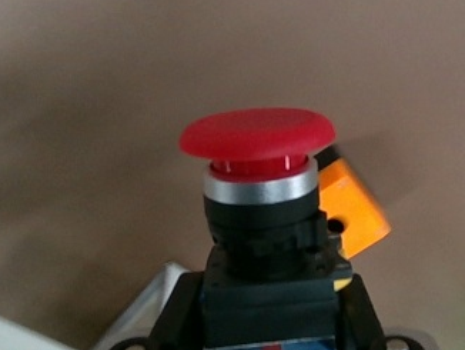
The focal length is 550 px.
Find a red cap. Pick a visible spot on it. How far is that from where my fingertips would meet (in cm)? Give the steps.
Where the fingertips would meet: at (271, 300), depth ≈ 16.4 cm
Red cap: at (246, 143), depth ≈ 12.8 cm
Ahead = object depth − fingertip depth = 12.8 − 16.4 = -3.6 cm
Right of the fingertips ≈ -0.4 cm
Down from the fingertips ≈ -5.0 cm
Total distance = √(ahead² + right² + down²) = √((-3.6)² + (-0.4)² + (-5.0)²) = 6.2 cm
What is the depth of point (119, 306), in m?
0.583
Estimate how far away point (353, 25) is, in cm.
48.7
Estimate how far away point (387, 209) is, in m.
0.570
